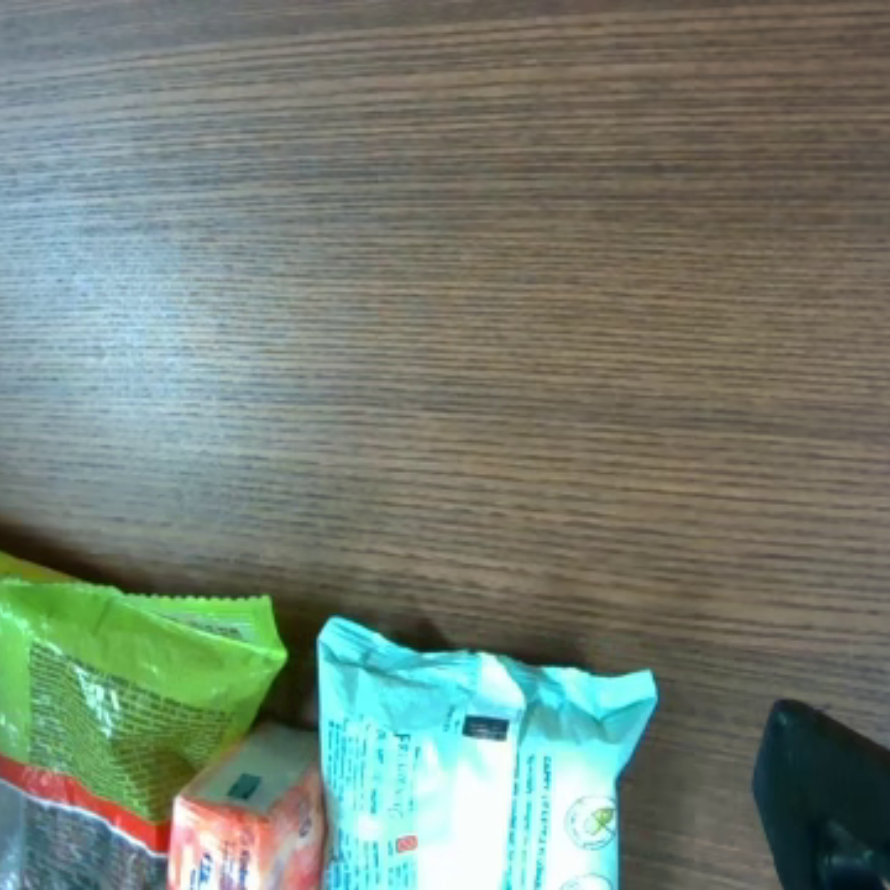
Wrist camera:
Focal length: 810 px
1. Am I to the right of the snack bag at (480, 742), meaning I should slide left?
no
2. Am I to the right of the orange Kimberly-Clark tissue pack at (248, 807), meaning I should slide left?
yes
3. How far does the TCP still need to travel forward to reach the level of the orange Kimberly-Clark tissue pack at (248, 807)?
approximately 5.8 centimeters
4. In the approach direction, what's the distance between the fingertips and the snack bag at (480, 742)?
approximately 6.4 centimeters
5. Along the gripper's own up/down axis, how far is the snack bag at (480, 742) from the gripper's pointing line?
down 6.5 centimeters
